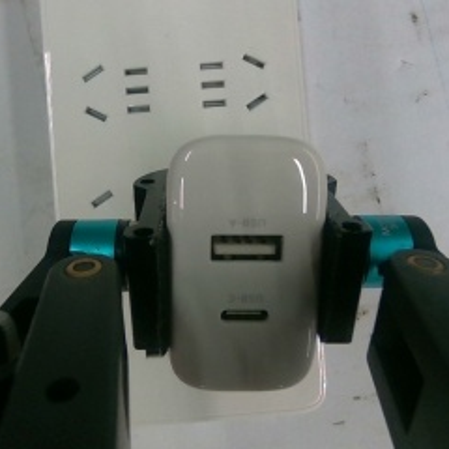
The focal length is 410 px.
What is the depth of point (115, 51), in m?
0.14
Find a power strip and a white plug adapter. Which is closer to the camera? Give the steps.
Power strip: pixel (173, 72), depth ≈ 13.4 cm
White plug adapter: pixel (246, 193), depth ≈ 9.2 cm
Comparison: 9.2 < 13.4
Answer: white plug adapter
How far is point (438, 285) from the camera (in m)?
0.07
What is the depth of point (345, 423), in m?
0.17
